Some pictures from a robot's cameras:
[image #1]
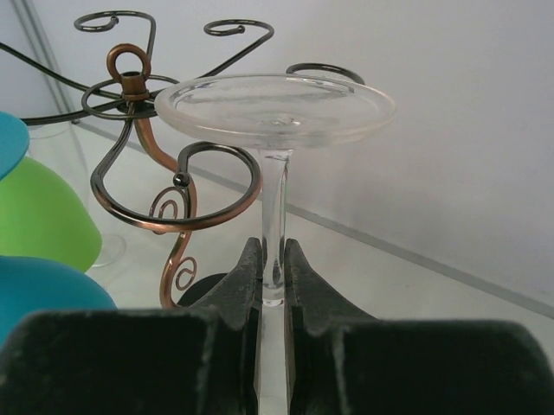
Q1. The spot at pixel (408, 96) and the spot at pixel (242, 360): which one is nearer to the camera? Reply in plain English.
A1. Of the spot at pixel (242, 360) and the spot at pixel (408, 96), the one nearer the lens is the spot at pixel (242, 360).

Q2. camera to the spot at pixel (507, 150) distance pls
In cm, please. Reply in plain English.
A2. The camera sees the spot at pixel (507, 150) at a depth of 39.7 cm.

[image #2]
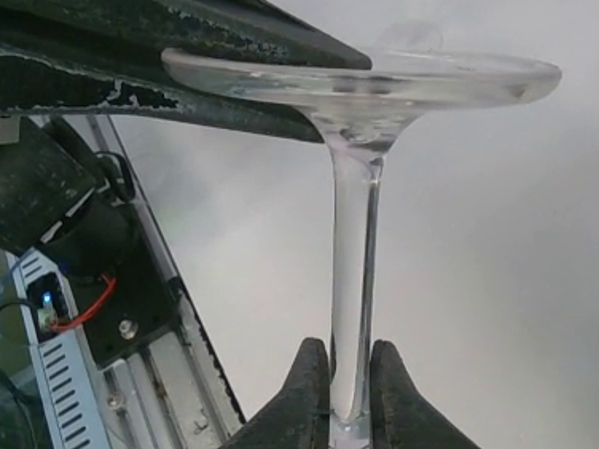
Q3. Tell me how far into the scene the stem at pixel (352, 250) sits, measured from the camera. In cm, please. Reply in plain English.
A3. The stem at pixel (352, 250) lies at roughly 12.8 cm from the camera.

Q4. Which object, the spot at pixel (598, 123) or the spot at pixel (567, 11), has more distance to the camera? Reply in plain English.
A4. In terms of distance to the camera, between the spot at pixel (598, 123) and the spot at pixel (567, 11) the larger belongs to the spot at pixel (567, 11).

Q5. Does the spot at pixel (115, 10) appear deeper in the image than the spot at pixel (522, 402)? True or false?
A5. False.

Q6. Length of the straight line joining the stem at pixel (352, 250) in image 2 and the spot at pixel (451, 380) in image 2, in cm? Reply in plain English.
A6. The Euclidean distance from the stem at pixel (352, 250) in image 2 to the spot at pixel (451, 380) in image 2 measures 28.2 cm.

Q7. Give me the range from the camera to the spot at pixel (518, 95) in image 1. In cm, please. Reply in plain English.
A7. The distance from the camera to the spot at pixel (518, 95) in image 1 is 36.2 cm.

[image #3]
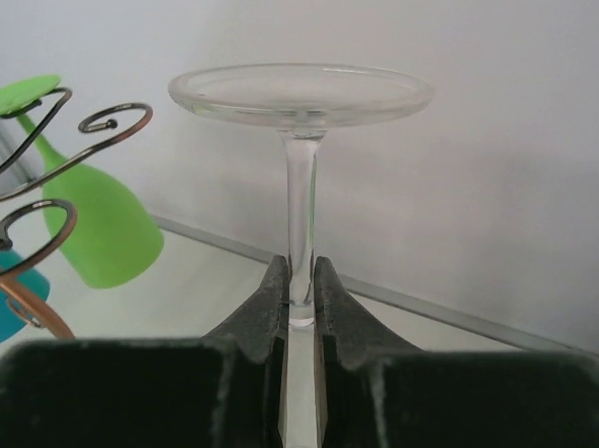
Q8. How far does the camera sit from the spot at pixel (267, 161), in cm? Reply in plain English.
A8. The distance between the lens and the spot at pixel (267, 161) is 53.4 cm.

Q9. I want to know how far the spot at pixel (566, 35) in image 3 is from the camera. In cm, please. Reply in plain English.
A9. The depth at the spot at pixel (566, 35) in image 3 is 28.8 cm.

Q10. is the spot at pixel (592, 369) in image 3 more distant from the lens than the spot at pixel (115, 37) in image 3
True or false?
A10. False.

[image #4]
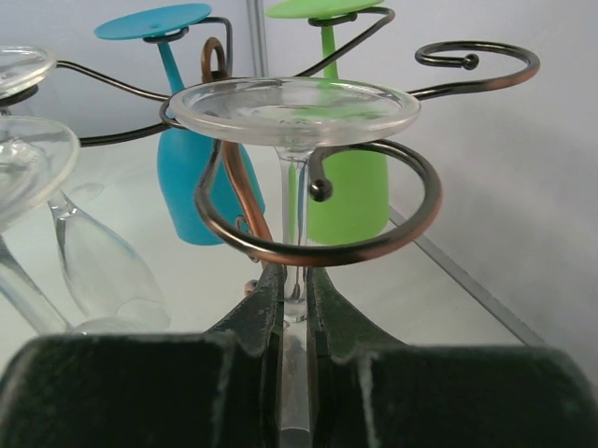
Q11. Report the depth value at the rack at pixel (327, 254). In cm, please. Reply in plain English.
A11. The camera is separated from the rack at pixel (327, 254) by 7.4 cm.

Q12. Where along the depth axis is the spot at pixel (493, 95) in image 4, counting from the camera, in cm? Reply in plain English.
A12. The spot at pixel (493, 95) in image 4 appears at a camera distance of 40.0 cm.

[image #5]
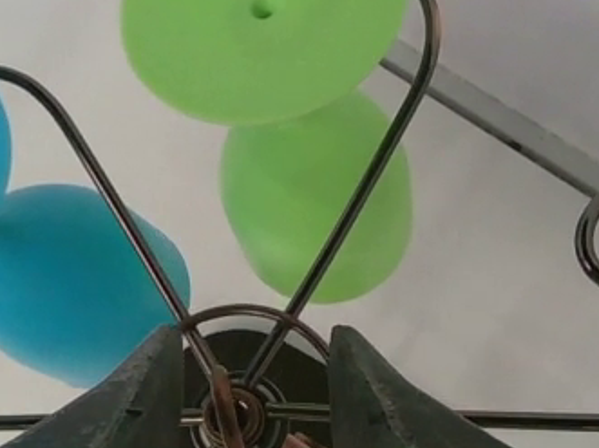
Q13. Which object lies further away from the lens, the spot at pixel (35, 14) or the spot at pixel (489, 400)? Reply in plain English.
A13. For the spot at pixel (35, 14) versus the spot at pixel (489, 400), the deeper object is the spot at pixel (35, 14).

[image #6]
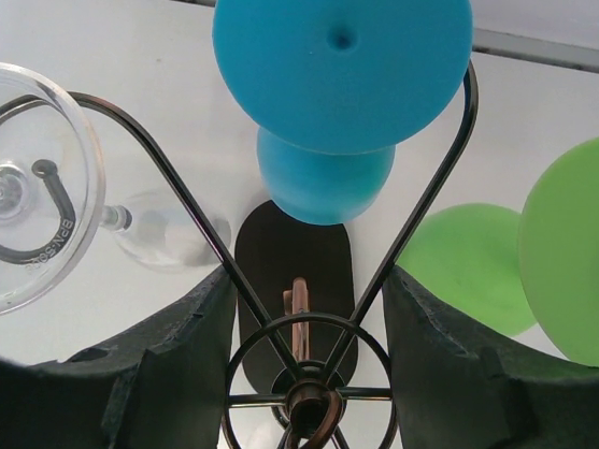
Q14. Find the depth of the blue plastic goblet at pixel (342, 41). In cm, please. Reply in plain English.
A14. The camera sees the blue plastic goblet at pixel (342, 41) at a depth of 12.3 cm.

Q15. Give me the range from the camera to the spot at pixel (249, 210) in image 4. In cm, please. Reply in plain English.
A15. The distance between the lens and the spot at pixel (249, 210) in image 4 is 19.5 cm.

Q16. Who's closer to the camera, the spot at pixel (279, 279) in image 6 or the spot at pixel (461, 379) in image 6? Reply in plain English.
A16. Measured from the camera, the closer of the spot at pixel (279, 279) in image 6 and the spot at pixel (461, 379) in image 6 is the spot at pixel (461, 379) in image 6.

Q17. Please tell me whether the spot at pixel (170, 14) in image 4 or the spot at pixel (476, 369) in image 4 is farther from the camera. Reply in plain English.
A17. Of the spot at pixel (170, 14) in image 4 and the spot at pixel (476, 369) in image 4, the one sitting further away is the spot at pixel (170, 14) in image 4.

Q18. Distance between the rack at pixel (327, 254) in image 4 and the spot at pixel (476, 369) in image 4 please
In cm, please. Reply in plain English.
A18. From the rack at pixel (327, 254) in image 4 to the spot at pixel (476, 369) in image 4 it is 4.3 cm.

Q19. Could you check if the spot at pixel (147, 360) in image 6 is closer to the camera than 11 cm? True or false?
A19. True.

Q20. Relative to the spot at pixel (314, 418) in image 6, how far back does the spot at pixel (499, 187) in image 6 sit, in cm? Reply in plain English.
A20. From the camera, the spot at pixel (499, 187) in image 6 is more distant than the spot at pixel (314, 418) in image 6 by 34.5 cm.

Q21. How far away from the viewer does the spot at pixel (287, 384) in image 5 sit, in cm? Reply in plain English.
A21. The camera's distance to the spot at pixel (287, 384) in image 5 comes out to 47.3 cm.

